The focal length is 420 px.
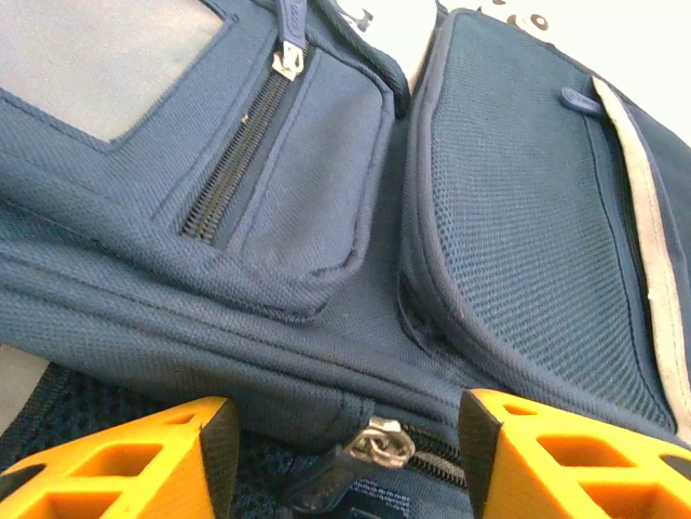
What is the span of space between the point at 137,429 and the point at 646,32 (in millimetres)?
748

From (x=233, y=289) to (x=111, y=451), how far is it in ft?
0.12

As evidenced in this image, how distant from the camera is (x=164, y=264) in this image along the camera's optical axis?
0.08 metres

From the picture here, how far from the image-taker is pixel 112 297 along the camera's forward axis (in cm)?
8.1

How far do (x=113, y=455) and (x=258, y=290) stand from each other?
39 mm

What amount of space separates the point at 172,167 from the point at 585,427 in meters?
0.10

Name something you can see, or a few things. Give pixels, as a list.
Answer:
- backpack (507, 195)

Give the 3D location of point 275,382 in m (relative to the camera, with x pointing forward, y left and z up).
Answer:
(0.091, 0.014, -0.026)

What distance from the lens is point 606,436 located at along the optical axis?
68mm

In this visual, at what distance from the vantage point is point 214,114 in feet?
0.35

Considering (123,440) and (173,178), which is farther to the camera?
(173,178)

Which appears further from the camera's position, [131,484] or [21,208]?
[21,208]

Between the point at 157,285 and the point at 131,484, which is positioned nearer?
the point at 131,484

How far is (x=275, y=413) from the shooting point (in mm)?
94

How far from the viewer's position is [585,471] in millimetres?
59

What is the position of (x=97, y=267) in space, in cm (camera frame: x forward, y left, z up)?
(8.1, 4.7, -0.2)

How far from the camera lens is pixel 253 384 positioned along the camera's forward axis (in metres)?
0.09

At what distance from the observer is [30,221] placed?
0.08 metres
